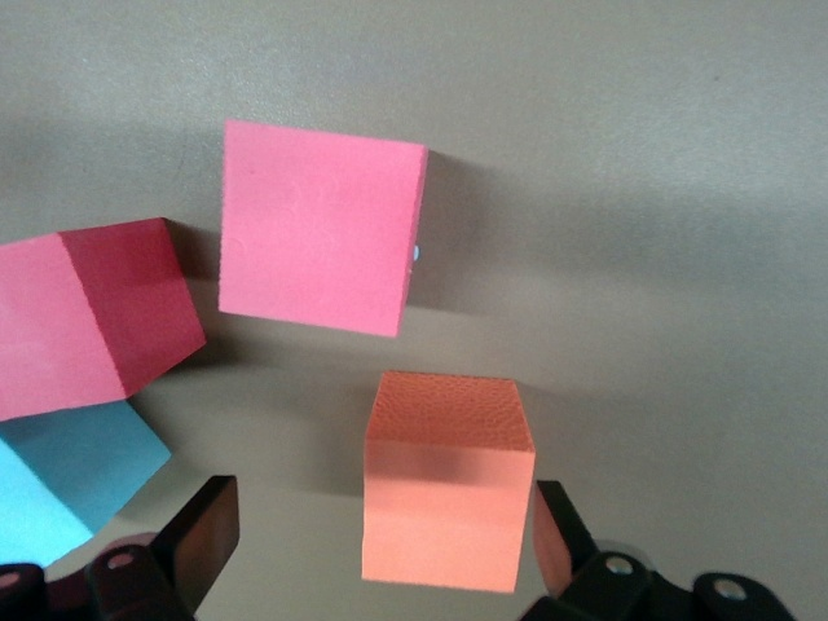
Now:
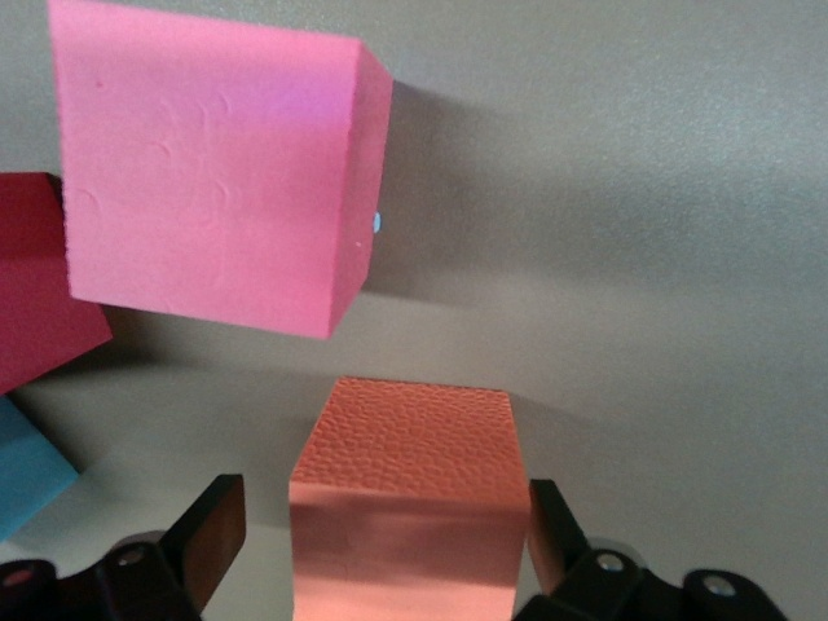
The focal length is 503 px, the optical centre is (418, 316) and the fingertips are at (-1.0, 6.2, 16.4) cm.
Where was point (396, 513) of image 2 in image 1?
[440, 461]
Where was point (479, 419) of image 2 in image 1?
[494, 399]
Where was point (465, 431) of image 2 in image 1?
[485, 407]
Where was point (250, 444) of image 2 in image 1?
[312, 426]
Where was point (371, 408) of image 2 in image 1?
[413, 392]
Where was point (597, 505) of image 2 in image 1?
[585, 470]
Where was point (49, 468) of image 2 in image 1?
[149, 451]
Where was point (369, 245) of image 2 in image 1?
[411, 270]
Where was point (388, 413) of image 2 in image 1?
[426, 395]
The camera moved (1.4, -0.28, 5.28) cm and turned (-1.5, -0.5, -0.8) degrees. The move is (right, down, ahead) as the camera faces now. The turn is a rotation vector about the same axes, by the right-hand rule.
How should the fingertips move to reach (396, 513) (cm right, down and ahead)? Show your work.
Same point in image 1: (440, 461)
Lens distortion: small
Corrected for the turn = (440, 461) rotated by (1.5, 0.5, 0.8) degrees = (442, 447)
Parallax in y = 447 − 513 = -66 px
Pixels from centre = 447 − 316 = 131 px
Depth = (focal length × move down − pixels from centre × move ahead) ÷ parallax = (503 × (-0.28) − 131 × 5.28) ÷ (-66) = (-140.84 − 691.68) ÷ (-66) = -832.52 ÷ (-66) = 12.6 cm
Right of the camera = (x − centre x) × depth ÷ focal length = (396 − 418) × 12.6 ÷ 503 = -0.6 cm
Down from the camera = (y − centre y) × depth ÷ focal length = (513 − 316) × 12.6 ÷ 503 = 4.9 cm
From the fingertips = (right, down, depth) − fingertips = (-0.6, 4.9, 12.6) − (-1.0, 6.2, 16.4) = (0.4, -1.3, -3.8) cm
Between the fingers? maybe
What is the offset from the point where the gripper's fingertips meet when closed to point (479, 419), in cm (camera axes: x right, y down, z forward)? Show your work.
Same point in image 1: (494, 399)
Lens distortion: small
Corrected for the turn = (494, 399) rotated by (1.5, 0.5, 0.8) degrees = (497, 387)
Parallax in y = 387 − 419 = -32 px
Pixels from centre = 387 − 316 = 71 px
Depth = (focal length × move down − pixels from centre × move ahead) ÷ parallax = (503 × (-0.28) − 71 × 5.28) ÷ (-32) = (-140.84 − 374.88) ÷ (-32) = -515.72 ÷ (-32) = 16.1 cm
Right of the camera = (x − centre x) × depth ÷ focal length = (479 − 418) × 16.1 ÷ 503 = 2.0 cm
Down from the camera = (y − centre y) × depth ÷ focal length = (419 − 316) × 16.1 ÷ 503 = 3.3 cm
From the fingertips = (right, down, depth) − fingertips = (2.0, 3.3, 16.1) − (-1.0, 6.2, 16.4) = (3.0, -2.9, -0.3) cm
Between the fingers? no
